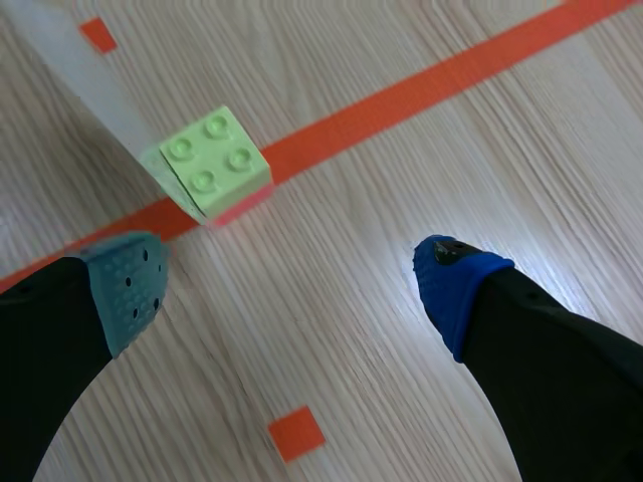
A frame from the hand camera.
* **the point at (594, 453)/the light green brick at pixel (213, 161) closer to camera:** The point at (594, 453)
* **farther from lens, the point at (54, 444) or the point at (60, 327):** The point at (54, 444)
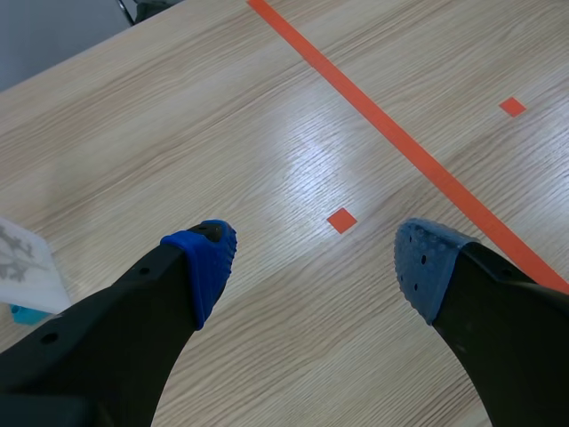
* **the point at (284, 164)/the snowflake sign at pixel (20, 264) closer to camera:** The snowflake sign at pixel (20, 264)
* **farther from lens, the point at (324, 282) or the point at (172, 325):** The point at (324, 282)
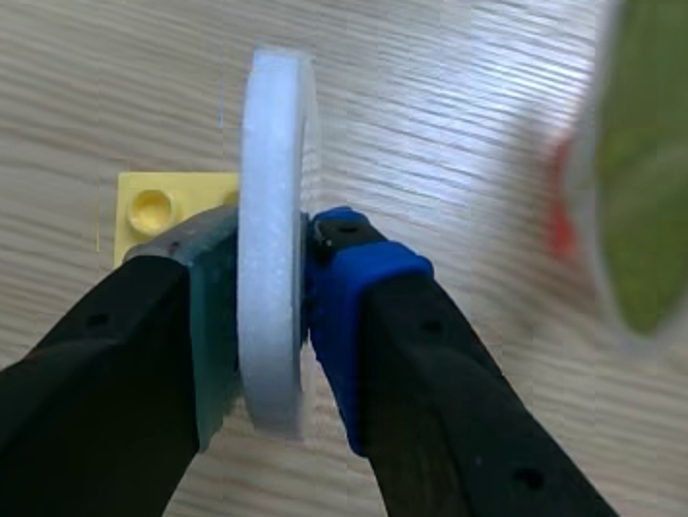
* **the point at (504, 97)/the white leaf card at pixel (274, 221) closer to camera:** The white leaf card at pixel (274, 221)
* **farther from lens, the point at (154, 345) or the point at (187, 80):** The point at (187, 80)
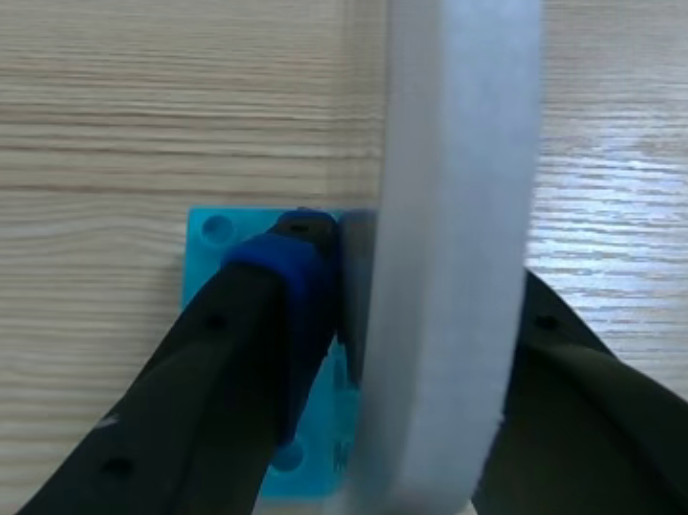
* **the board at pixel (447, 83)/the point at (317, 242) closer to camera:** The board at pixel (447, 83)
* **farther from lens, the point at (443, 414) or the point at (568, 253):** The point at (568, 253)
